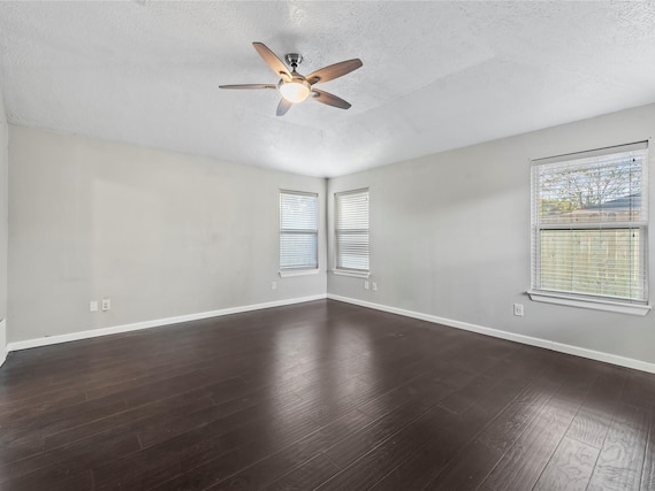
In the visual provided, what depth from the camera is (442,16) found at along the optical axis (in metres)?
1.91

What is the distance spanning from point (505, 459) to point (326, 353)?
5.92 feet

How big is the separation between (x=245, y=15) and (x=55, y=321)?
3777 mm

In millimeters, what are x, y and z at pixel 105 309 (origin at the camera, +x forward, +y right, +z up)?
(3740, -2749, -795)

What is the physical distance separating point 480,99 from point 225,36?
2305 millimetres

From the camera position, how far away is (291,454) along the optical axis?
1.71 m

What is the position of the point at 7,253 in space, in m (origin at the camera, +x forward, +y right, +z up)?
(3.14, -3.35, -0.08)

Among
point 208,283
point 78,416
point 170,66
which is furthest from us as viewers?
point 208,283

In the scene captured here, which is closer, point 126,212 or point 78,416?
point 78,416

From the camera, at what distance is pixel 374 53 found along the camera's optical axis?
229 cm

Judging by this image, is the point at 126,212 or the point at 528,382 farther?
the point at 126,212

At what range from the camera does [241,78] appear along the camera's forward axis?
265 centimetres

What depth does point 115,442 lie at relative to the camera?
178 cm

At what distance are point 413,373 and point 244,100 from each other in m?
3.09

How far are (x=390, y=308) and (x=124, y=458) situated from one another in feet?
13.1

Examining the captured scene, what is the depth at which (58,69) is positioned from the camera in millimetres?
2495

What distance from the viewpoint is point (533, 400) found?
2.34 meters

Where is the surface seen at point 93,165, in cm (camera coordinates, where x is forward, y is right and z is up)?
(367, -284, 98)

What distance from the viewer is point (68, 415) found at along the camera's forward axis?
2048mm

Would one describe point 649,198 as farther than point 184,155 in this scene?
No

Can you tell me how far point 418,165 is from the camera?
463 centimetres

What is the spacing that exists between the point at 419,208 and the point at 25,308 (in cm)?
498

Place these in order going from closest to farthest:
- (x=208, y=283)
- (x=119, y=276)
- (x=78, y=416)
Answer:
(x=78, y=416), (x=119, y=276), (x=208, y=283)
